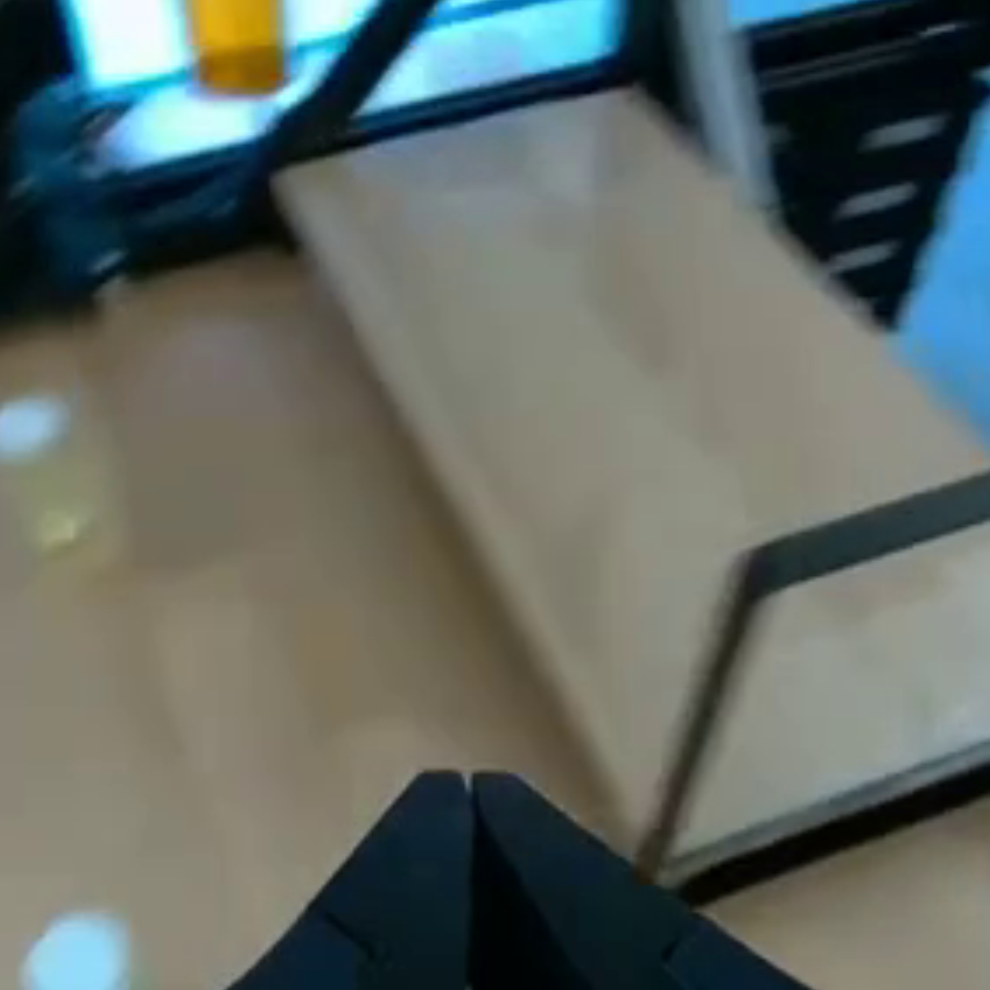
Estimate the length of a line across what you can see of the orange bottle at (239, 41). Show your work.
Actual size ≈ 3.2 cm
Endpoints: (194, 41), (285, 41)
Size in the image = 285 - 194 = 91 px
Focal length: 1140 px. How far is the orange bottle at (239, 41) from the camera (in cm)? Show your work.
Depth = focal length × actual size / size in the image = 1140 × 3.2 / 91 = 40.1 cm
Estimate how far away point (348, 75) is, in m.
0.564
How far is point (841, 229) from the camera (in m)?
0.727
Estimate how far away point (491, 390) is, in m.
0.459
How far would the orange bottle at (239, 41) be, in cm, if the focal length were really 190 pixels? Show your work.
Depth = focal length × actual size / size in the image = 190 × 3.2 / 91 = 6.7 cm
